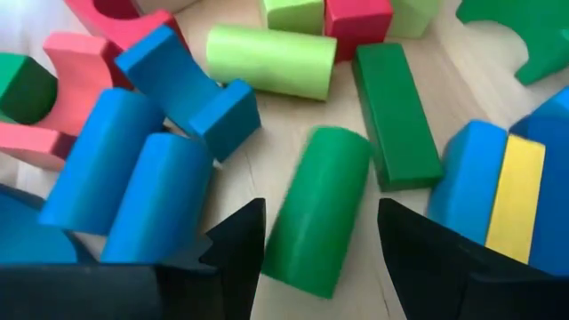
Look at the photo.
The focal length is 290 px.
Question: Provide the 3D position vector of the flat green bar in the camera's frame, axes x right, y down, z forward, in cm.
Answer: 4.9, -2.1, 13.0

